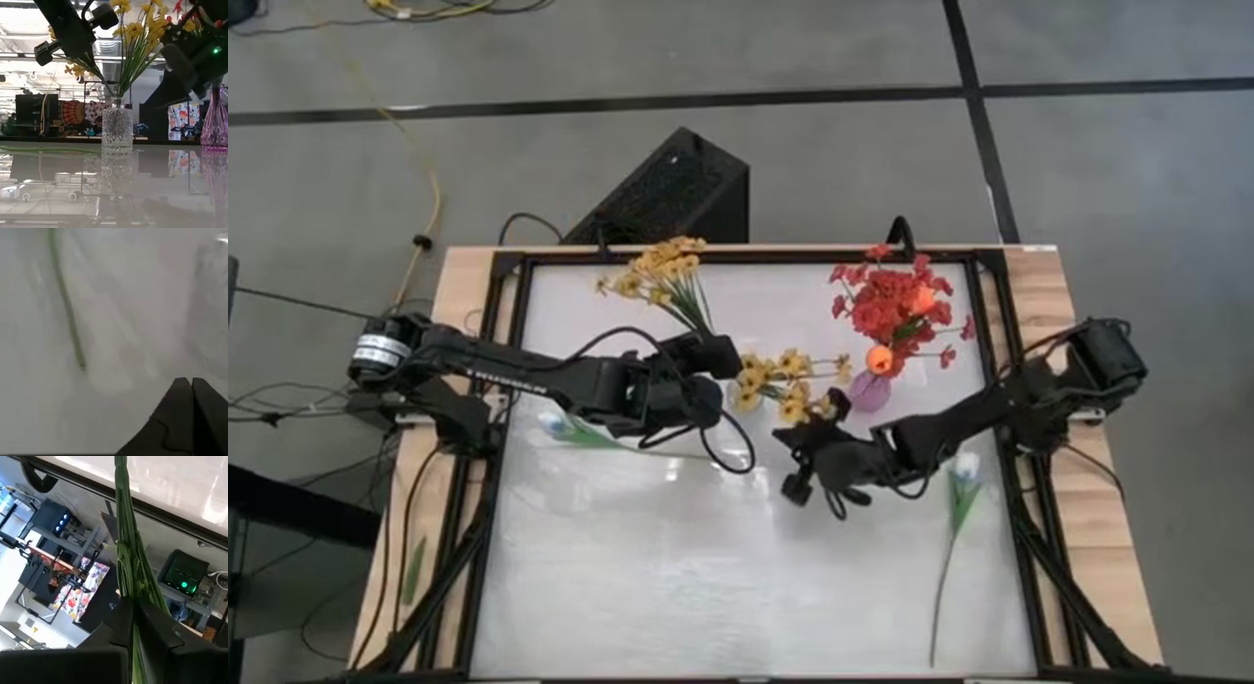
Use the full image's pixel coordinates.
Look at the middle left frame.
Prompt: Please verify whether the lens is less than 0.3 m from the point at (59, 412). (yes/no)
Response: Yes

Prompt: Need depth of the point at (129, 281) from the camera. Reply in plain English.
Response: That's 0.26 m.

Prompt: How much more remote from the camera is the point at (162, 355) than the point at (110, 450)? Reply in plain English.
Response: Approximately 0.04 m.

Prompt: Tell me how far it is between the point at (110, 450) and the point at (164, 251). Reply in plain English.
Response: Roughly 0.19 m in a straight line.

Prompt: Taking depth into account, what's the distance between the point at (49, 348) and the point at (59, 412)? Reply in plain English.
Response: They're about 0.05 m apart.

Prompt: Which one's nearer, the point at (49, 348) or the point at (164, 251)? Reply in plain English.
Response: The point at (49, 348) is in front.

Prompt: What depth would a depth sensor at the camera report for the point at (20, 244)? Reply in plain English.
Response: Roughly 0.30 m from the viewpoint.

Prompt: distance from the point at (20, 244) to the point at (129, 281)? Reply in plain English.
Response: Estimated: 0.12 m.

